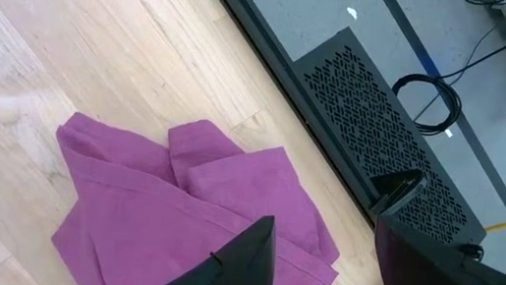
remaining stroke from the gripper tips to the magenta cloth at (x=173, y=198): 11.7 cm
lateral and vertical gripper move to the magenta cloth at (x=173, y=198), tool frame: left 10.0 cm, down 4.3 cm
